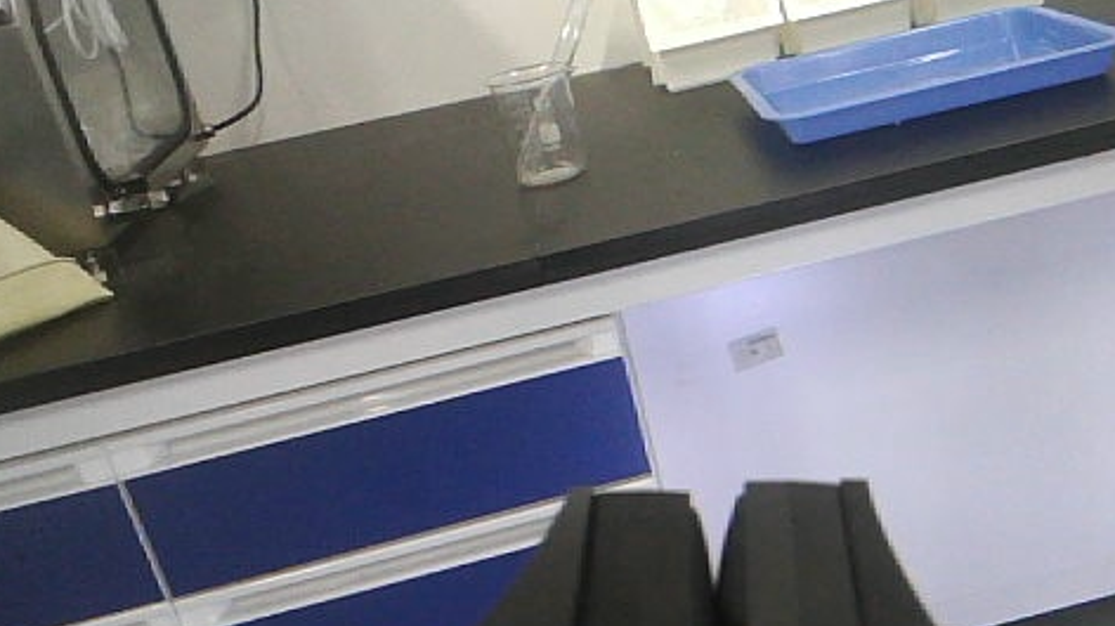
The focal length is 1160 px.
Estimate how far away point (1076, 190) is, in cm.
91.3
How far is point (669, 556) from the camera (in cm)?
10.3
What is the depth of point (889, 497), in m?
1.395
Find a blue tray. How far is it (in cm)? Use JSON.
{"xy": [839, 81], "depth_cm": 117.8}
